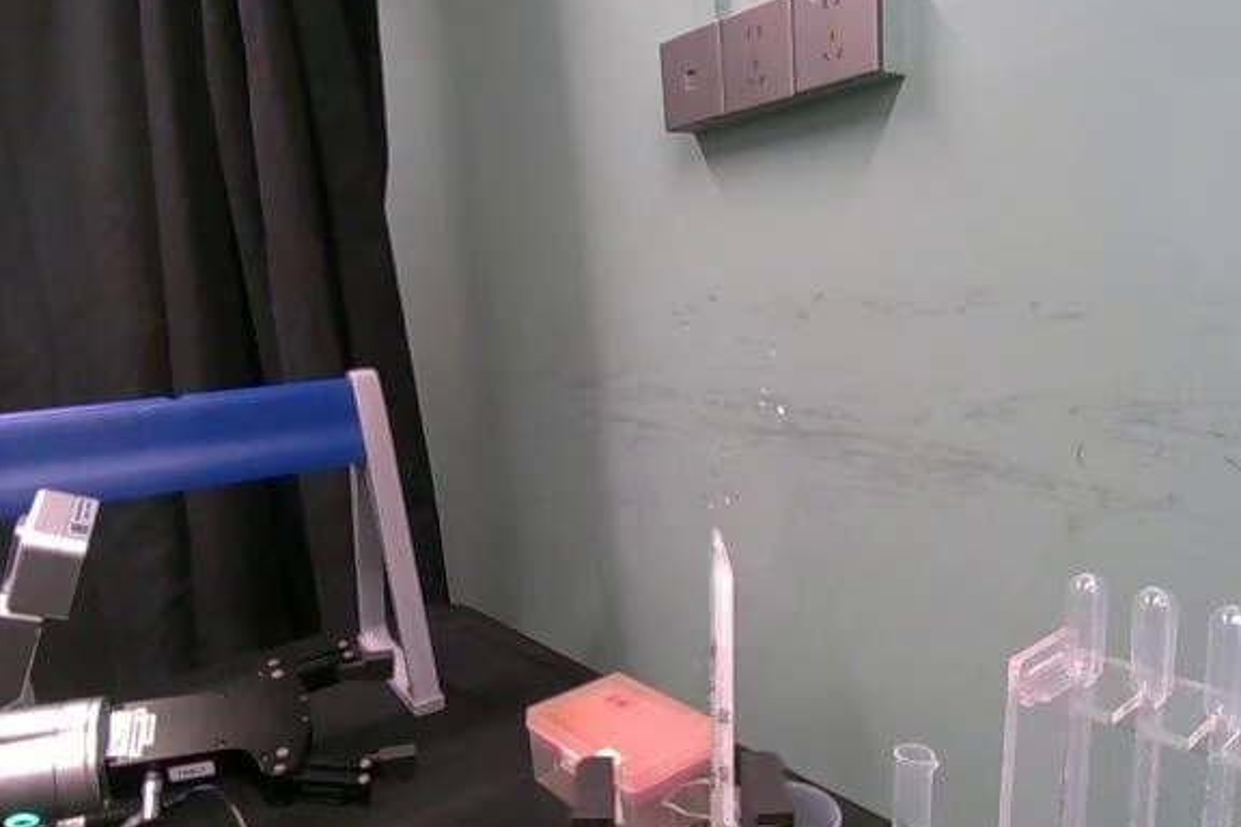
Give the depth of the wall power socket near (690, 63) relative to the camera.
32.8 in
